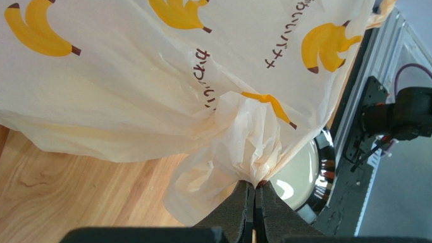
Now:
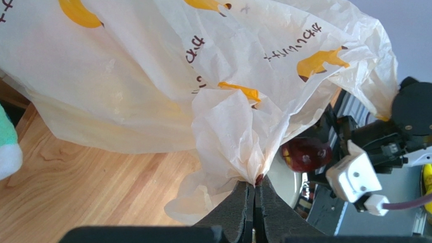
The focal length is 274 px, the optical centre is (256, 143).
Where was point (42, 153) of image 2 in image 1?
[22, 179]
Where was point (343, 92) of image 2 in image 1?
[362, 49]
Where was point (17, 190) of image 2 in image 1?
[4, 222]
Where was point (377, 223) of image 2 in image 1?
[411, 190]
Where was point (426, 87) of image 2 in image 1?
moved
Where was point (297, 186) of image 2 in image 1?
[314, 166]
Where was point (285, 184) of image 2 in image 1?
[300, 167]
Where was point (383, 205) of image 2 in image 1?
moved
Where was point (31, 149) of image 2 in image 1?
[9, 178]
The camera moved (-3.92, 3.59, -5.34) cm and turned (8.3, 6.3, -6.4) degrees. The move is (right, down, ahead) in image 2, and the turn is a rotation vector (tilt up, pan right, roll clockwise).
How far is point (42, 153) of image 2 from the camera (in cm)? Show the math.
Same point in image 1: (22, 179)
Lens distortion: small
Corrected for the turn = (22, 179) rotated by (-8.3, -6.3, 6.4) degrees = (-48, 195)
Parallax in x = -48 - 42 = -90 px
Pixels from centre = -48 - 256 = -304 px
Depth = (focal length * move right - pixels from centre * move ahead) / parallax = (274 * (-3.92) - (-304) * (-5.34)) / (-90) = (-1074.08 - 1623.36) / (-90) = -2697.44 / (-90) = 30.0 cm
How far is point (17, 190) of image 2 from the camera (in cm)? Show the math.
Same point in image 1: (4, 222)
Lens distortion: small
Corrected for the turn = (4, 222) rotated by (-8.3, -6.3, 6.4) degrees = (-85, 244)
Parallax in x = -85 - 17 = -102 px
Pixels from centre = -85 - 256 = -341 px
Depth = (focal length * move right - pixels from centre * move ahead) / parallax = (274 * (-3.92) - (-341) * (-5.34)) / (-102) = (-1074.08 - 1820.94) / (-102) = -2895.02 / (-102) = 28.4 cm
